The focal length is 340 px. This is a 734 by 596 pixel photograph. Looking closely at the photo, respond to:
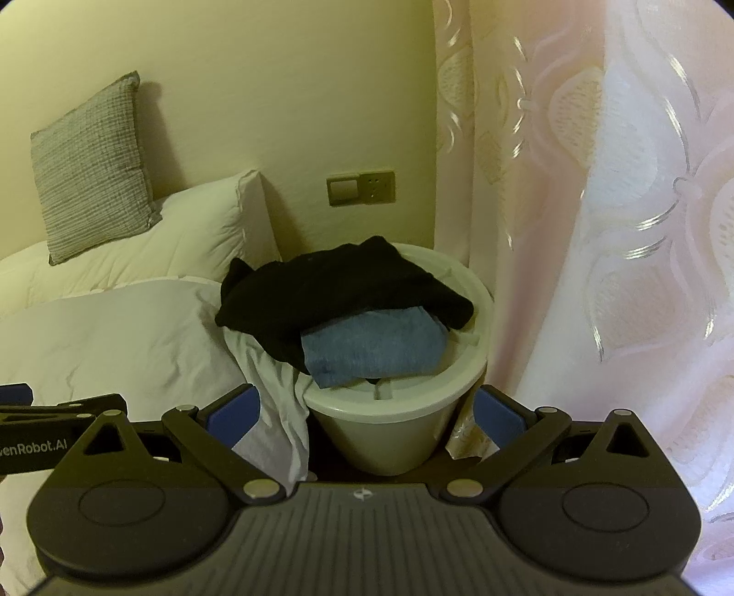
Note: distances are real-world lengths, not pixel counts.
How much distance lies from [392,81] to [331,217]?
385 mm

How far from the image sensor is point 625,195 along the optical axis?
0.215m

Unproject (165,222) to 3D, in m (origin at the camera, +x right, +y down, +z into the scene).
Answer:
(-0.447, -0.204, 0.657)

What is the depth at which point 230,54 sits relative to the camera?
55.0 cm

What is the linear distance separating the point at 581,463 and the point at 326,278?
599 mm

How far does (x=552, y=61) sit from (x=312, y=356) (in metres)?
0.527

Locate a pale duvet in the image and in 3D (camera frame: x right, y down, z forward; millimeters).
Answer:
(115,344), at (-497, 61, 549)

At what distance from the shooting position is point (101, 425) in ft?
0.222

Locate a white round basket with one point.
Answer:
(395, 404)

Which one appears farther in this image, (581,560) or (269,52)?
(269,52)

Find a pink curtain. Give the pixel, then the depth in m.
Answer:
(597, 229), 0.255 m

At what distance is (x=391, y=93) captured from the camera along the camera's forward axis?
0.659 metres

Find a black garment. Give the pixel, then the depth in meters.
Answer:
[340, 289], 0.610 meters

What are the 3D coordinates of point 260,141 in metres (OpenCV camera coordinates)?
(-0.246, -0.405, 0.709)

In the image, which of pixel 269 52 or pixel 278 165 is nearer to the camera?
pixel 269 52

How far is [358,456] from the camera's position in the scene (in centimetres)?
82.3

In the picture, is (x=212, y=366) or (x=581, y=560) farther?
(x=212, y=366)

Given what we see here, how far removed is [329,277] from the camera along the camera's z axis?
0.640m

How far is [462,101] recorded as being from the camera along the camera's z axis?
508 mm

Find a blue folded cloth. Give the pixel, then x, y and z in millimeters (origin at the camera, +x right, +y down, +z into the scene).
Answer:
(376, 349), at (18, 57, 558)

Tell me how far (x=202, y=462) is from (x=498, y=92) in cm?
51.0

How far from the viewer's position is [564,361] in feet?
1.221
